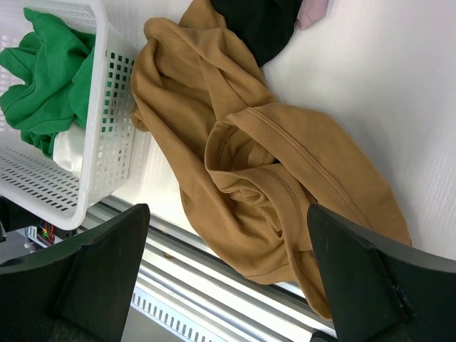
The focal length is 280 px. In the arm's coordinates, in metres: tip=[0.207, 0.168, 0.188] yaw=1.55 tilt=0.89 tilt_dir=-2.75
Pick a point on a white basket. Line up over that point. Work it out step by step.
White basket: at (33, 182)
Where the gripper would land: (285, 186)
Offset right in the image: about -0.368 m
Offset up in the image: about -0.009 m
Image right, in the arm's axes = (cos(yaw), sin(yaw)) = (cos(1.55), sin(1.55)) = (0.021, 1.000)
Image up, in the arm's axes = (-sin(yaw), cos(yaw)) = (-1.000, 0.021)
Move = offset right * image right + offset up * image up = -0.368 * (0.021, 1.000) + (-0.009) * (-1.000, 0.021) = (0.001, -0.368) m
Target = tip + move = (0.207, 0.168) + (0.001, -0.368) = (0.208, -0.200) m
Distance to move = sqrt(0.001^2 + (-0.368)^2) = 0.368 m
Lined up before moving (within 0.02 m)? 0.368 >= 0.02, so no
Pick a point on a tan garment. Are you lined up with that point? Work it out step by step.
Tan garment: at (252, 158)
Where the gripper would land: (285, 186)
Offset right in the image: about -0.037 m
Offset up in the image: about 0.024 m
Image right, in the arm's axes = (cos(yaw), sin(yaw)) = (cos(1.55), sin(1.55)) = (0.021, 1.000)
Image up, in the arm's axes = (-sin(yaw), cos(yaw)) = (-1.000, 0.021)
Move = offset right * image right + offset up * image up = -0.037 * (0.021, 1.000) + 0.024 * (-1.000, 0.021) = (-0.025, -0.036) m
Target = tip + move = (0.207, 0.168) + (-0.025, -0.036) = (0.182, 0.132) m
Distance to move = sqrt((-0.025)^2 + (-0.036)^2) = 0.044 m
Lined up (within 0.02 m)? 0.044 >= 0.02, so no
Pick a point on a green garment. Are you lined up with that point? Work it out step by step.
Green garment: at (53, 58)
Where the gripper would land: (285, 186)
Offset right in the image: about -0.285 m
Offset up in the image: about 0.149 m
Image right, in the arm's axes = (cos(yaw), sin(yaw)) = (cos(1.55), sin(1.55)) = (0.021, 1.000)
Image up, in the arm's axes = (-sin(yaw), cos(yaw)) = (-1.000, 0.021)
Move = offset right * image right + offset up * image up = -0.285 * (0.021, 1.000) + 0.149 * (-1.000, 0.021) = (-0.155, -0.282) m
Target = tip + move = (0.207, 0.168) + (-0.155, -0.282) = (0.052, -0.114) m
Distance to move = sqrt((-0.155)^2 + (-0.282)^2) = 0.322 m
Lined up (within 0.02 m)? 0.322 >= 0.02, so no
